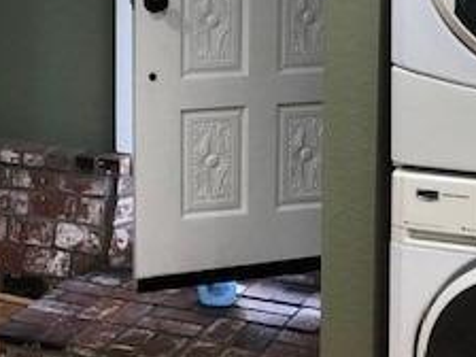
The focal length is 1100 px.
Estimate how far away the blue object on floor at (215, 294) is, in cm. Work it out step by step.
Edge pixels: (196, 296), (239, 293)
Real size: about 14.1 cm
Size in the image = sqrt((239 - 196)^2 + (296 - 293)^2) = 43 px
Distance from the camera = focal length * real size / size in the image = 1100 * 14.1 / 43 = 360.7 cm
